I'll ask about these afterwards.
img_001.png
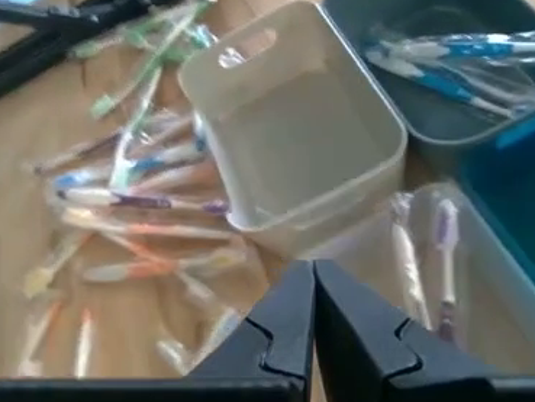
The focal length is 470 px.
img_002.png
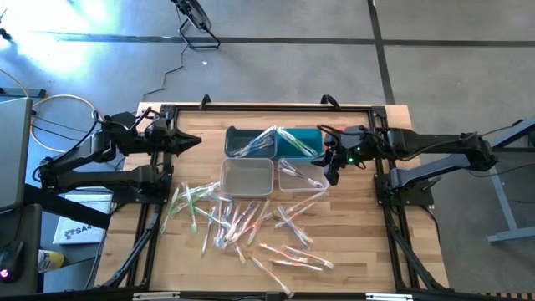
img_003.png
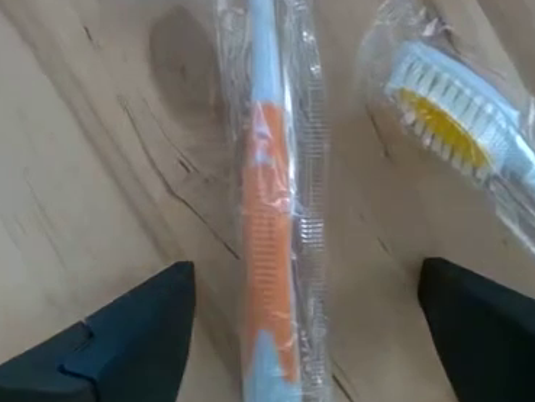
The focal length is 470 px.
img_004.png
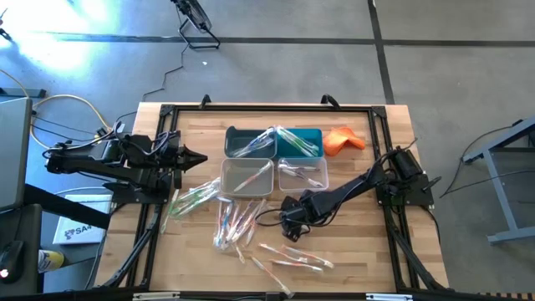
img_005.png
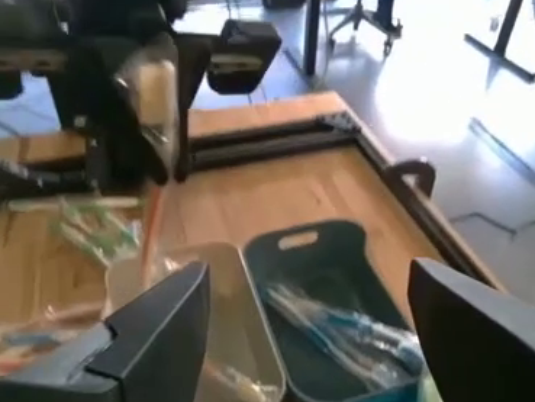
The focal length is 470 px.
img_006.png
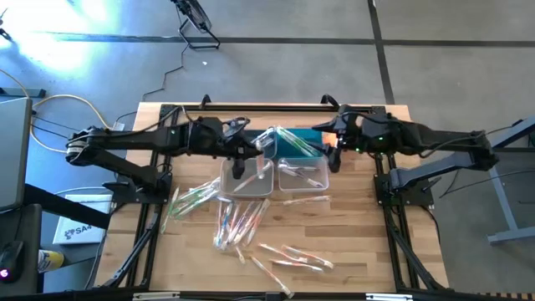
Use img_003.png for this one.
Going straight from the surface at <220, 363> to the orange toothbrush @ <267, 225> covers 3.3 cm.
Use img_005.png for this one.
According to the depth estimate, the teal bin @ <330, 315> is 48.0 cm from the camera.
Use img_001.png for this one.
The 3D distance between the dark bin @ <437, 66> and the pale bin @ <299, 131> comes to 13.4 cm.
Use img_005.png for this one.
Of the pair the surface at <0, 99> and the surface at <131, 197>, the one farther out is the surface at <131, 197>.
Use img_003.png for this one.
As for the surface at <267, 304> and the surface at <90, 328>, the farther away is the surface at <267, 304>.
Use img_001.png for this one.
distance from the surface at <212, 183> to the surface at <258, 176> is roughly 4.4 cm
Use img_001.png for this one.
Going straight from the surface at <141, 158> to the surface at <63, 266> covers 13.0 cm.
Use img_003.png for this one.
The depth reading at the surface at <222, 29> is 9.8 cm.
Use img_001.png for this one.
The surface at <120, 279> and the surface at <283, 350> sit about 39.0 cm from each other.
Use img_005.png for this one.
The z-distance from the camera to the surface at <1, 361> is 45.6 cm.
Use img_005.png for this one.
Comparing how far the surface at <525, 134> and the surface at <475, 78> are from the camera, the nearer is the surface at <525, 134>.
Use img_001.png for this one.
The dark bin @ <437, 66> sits 40.0 cm from the camera.
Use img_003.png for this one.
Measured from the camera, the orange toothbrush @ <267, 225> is 9.5 cm away.
